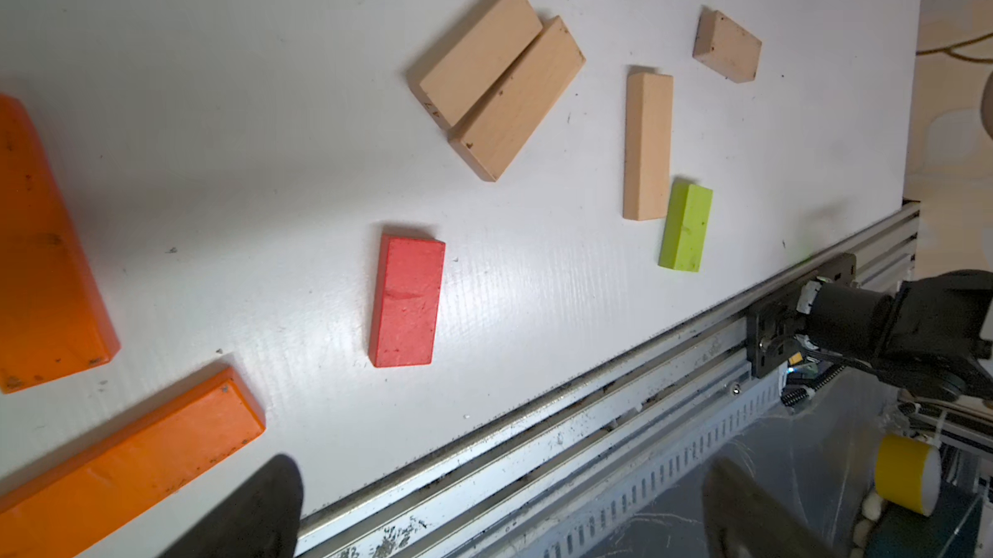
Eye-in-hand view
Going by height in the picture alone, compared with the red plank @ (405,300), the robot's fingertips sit lower.
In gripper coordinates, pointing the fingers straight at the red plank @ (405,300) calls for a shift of 4.6 cm left and 2.7 cm down.
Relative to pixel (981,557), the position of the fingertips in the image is higher.
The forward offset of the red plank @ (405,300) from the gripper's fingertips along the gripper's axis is 10.6 cm.
